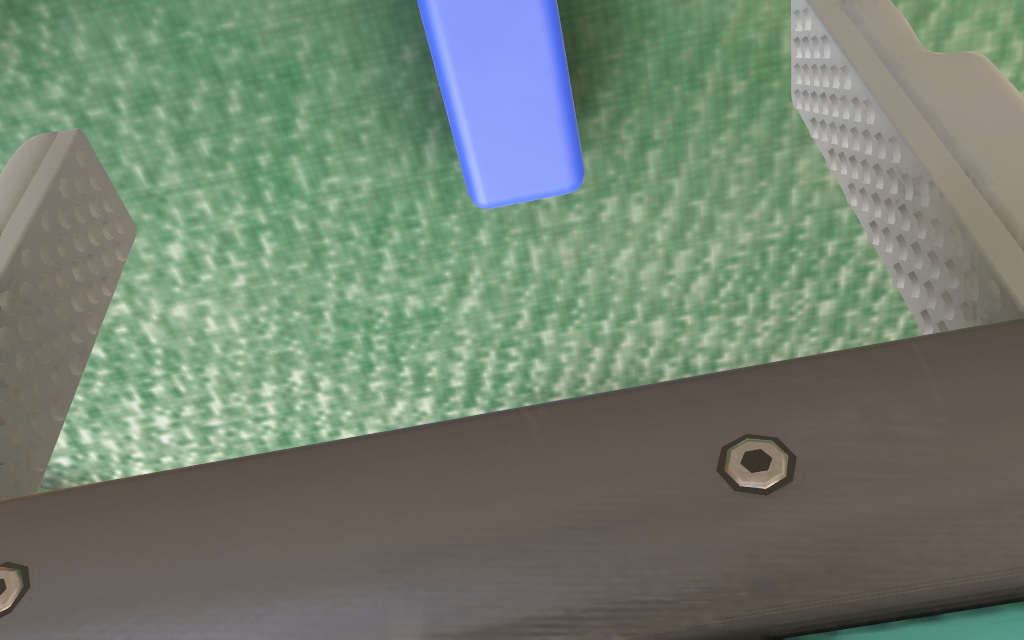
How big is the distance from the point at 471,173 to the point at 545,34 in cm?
4.0

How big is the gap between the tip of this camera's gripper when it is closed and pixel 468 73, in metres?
0.076

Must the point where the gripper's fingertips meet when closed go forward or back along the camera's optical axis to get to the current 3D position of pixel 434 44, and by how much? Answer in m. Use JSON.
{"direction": "forward", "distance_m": 0.068}

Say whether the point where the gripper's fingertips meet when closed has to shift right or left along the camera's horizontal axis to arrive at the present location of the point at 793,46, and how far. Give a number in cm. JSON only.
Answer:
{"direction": "right", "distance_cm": 5.1}

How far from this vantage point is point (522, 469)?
64mm

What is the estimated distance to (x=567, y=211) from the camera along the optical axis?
284 mm

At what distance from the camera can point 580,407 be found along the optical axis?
0.067 meters

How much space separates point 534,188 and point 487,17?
0.046m

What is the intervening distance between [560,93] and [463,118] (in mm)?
23

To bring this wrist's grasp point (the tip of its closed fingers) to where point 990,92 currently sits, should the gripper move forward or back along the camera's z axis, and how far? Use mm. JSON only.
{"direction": "back", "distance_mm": 42}

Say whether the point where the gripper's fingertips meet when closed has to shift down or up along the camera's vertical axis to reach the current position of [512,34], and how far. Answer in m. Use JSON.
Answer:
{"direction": "up", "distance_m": 0.031}

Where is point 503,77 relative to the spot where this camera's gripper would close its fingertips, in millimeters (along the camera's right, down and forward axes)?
(9, -23, 73)

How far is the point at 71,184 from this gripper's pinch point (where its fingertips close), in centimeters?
5.4

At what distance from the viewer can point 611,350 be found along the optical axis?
0.322 m

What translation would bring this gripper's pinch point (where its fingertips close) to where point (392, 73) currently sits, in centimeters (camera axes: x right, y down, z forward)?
(-2.0, -3.2, 10.3)

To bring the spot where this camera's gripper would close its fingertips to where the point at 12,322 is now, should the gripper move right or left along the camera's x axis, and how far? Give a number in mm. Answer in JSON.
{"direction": "left", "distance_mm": 50}

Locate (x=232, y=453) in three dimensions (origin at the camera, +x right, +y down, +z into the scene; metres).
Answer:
(-0.098, 0.047, 0.344)

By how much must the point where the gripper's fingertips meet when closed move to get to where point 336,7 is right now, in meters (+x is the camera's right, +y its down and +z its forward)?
(-0.032, -0.045, 0.091)

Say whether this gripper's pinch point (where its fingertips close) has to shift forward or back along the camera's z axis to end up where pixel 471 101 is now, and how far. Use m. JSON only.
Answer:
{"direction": "forward", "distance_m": 0.076}

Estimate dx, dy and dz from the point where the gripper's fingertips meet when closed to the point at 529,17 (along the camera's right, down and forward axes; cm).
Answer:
(1.5, -3.4, 6.4)
